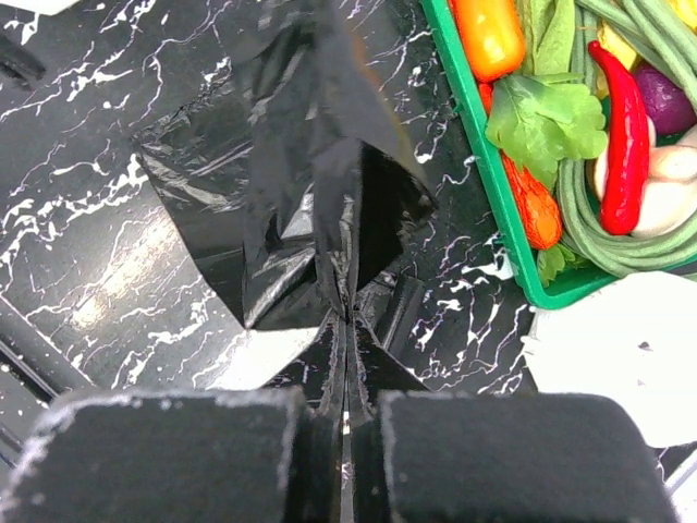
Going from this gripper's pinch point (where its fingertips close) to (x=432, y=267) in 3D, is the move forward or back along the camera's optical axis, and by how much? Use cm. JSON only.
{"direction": "forward", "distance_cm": 24.9}

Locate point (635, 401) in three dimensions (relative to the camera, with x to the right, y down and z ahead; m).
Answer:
(0.203, 0.097, 0.303)

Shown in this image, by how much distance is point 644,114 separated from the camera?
0.323 meters

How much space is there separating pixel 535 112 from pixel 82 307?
429 mm

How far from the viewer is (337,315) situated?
13.6cm

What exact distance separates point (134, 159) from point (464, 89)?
29.8cm

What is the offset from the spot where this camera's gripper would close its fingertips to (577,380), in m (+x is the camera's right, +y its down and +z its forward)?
(0.175, 0.069, 0.176)

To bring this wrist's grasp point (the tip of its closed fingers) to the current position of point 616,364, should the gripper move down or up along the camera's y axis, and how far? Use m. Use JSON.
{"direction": "down", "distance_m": 0.052}

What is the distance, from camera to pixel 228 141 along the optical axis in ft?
1.280

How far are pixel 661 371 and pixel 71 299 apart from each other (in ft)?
1.612

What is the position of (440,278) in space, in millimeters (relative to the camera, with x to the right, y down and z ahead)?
(82, 11, 398)

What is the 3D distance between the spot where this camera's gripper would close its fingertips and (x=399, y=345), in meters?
0.240

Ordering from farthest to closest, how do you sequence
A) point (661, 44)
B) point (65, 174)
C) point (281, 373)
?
point (65, 174), point (661, 44), point (281, 373)

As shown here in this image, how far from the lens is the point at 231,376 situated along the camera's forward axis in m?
0.396

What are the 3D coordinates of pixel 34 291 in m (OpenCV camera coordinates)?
(-0.296, 0.024, 0.392)

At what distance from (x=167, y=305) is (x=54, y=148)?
0.585 feet

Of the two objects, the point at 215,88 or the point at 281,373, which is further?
the point at 215,88

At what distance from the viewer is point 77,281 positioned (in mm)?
393

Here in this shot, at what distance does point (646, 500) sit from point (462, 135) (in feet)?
1.314

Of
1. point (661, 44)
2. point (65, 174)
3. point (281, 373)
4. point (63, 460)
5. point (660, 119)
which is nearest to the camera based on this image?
point (63, 460)

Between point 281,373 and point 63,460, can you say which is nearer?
point 63,460

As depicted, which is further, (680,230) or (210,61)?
(210,61)

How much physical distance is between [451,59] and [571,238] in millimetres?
178

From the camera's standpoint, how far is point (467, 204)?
1.304 feet

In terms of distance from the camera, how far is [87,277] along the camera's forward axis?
0.393m

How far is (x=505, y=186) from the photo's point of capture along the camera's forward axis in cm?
33.5

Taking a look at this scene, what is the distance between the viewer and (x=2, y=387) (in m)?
0.392
